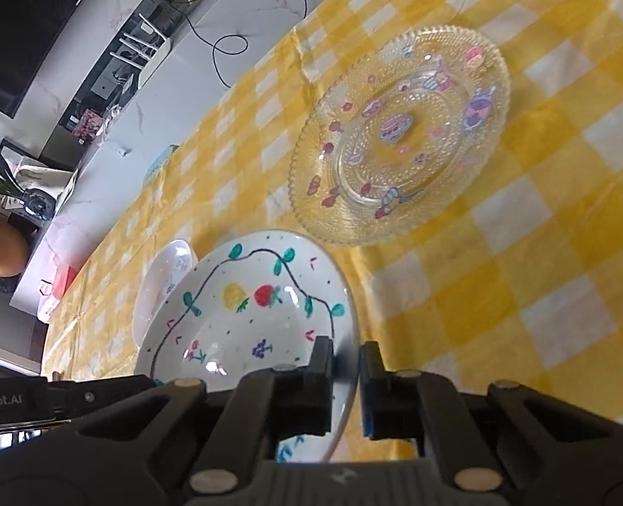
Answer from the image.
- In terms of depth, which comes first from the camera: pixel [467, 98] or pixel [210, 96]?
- Pixel [467, 98] is closer to the camera.
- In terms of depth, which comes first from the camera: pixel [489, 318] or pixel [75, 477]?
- Pixel [75, 477] is closer to the camera.
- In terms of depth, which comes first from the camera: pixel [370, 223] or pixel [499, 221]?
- Pixel [499, 221] is closer to the camera.
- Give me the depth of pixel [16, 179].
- About 169.6 centimetres.
